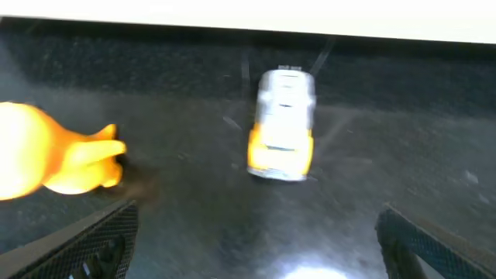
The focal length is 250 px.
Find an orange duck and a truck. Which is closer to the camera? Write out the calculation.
Orange duck: pixel (46, 158), depth ≈ 19.4 cm
Truck: pixel (283, 125), depth ≈ 23.3 cm
Compare the depths: 19.4 < 23.3
Closer to the camera: orange duck
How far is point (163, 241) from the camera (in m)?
0.26
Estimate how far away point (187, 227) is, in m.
0.27
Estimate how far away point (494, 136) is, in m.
0.30
